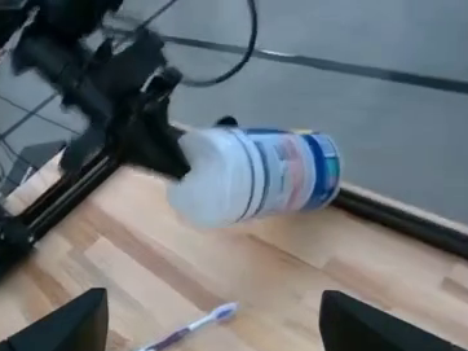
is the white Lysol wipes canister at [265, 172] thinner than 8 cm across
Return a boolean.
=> False
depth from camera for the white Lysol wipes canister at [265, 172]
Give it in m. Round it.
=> Approx. 0.46 m.
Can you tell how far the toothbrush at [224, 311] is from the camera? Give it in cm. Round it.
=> Approx. 52 cm.
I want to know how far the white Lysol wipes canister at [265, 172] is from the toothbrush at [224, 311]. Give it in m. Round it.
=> Approx. 0.18 m.
